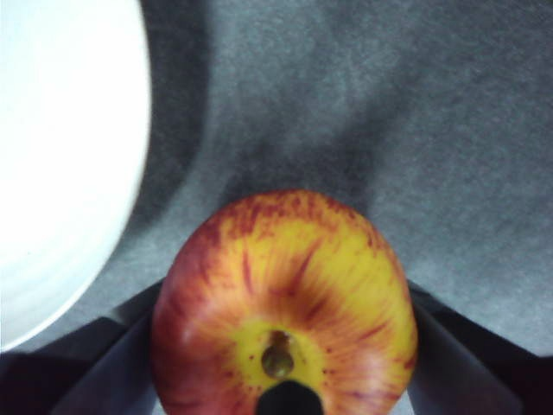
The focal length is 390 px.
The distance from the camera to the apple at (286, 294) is 83 millimetres.
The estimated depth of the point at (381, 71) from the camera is 129 millimetres.
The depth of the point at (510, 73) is 130 millimetres.
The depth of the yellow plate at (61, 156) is 131 millimetres.
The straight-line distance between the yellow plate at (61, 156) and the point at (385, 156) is 111 millimetres.
